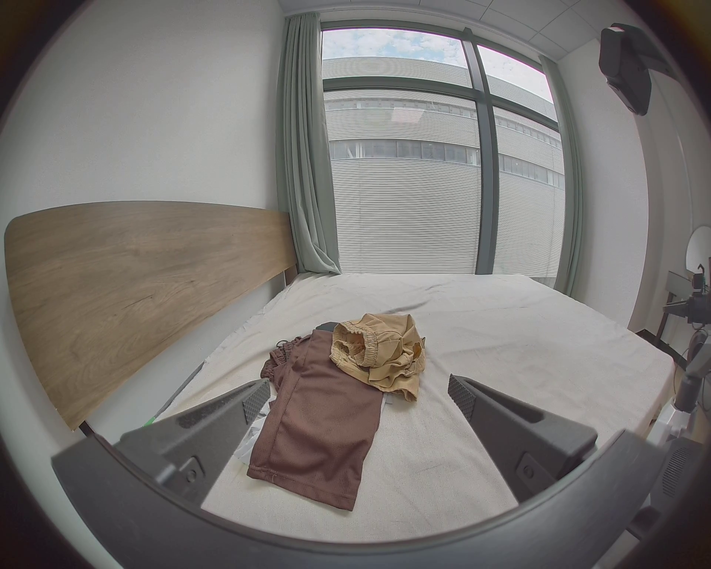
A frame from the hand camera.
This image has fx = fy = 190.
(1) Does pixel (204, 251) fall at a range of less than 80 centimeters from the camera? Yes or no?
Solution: Yes.
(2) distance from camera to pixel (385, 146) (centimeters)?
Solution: 127.6 centimeters.
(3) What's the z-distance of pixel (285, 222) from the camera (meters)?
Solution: 1.266 meters.
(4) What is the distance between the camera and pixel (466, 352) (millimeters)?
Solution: 532 millimeters.
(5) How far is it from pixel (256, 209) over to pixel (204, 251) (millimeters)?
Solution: 448 millimeters.
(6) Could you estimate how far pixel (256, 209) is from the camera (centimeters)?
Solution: 90.0 centimeters.
